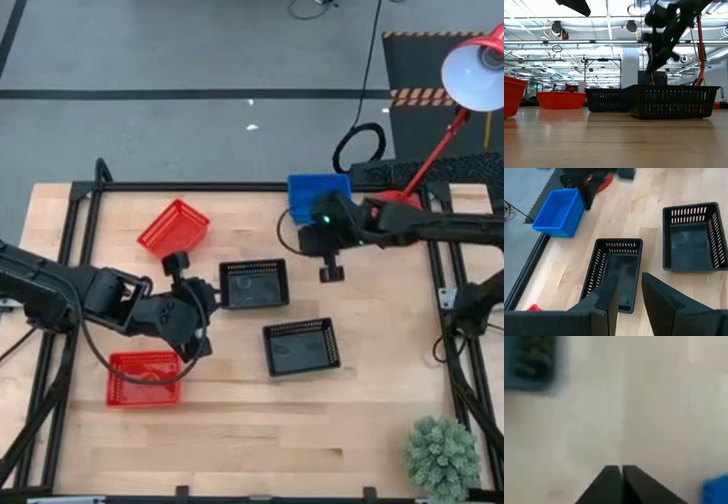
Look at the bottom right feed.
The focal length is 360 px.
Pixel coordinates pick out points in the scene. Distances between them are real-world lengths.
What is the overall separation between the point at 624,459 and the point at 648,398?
0.150 feet

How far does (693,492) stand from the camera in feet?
0.825

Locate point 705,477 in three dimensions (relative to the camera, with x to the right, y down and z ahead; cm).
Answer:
(6.1, 4.0, 25.7)

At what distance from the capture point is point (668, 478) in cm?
24.5

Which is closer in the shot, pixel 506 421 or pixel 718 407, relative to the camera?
pixel 506 421

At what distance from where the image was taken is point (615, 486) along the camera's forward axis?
0.089 m

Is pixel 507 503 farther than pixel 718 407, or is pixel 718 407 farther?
pixel 718 407

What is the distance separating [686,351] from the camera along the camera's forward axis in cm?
26.6

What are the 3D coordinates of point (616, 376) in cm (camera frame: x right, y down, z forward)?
(0.0, -2.8, 24.0)

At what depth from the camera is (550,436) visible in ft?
0.709

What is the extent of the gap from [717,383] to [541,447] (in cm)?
13.9

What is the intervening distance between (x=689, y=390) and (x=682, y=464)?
2.07 inches

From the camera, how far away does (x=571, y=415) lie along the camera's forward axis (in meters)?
0.223

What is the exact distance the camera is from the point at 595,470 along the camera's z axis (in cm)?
22.5

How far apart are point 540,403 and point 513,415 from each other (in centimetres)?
1.8

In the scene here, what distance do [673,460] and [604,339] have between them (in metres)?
0.093

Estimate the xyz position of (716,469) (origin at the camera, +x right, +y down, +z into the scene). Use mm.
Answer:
(70, 35, 262)

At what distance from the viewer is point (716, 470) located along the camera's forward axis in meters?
0.262

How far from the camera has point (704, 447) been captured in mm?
260

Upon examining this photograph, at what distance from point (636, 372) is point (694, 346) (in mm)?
54
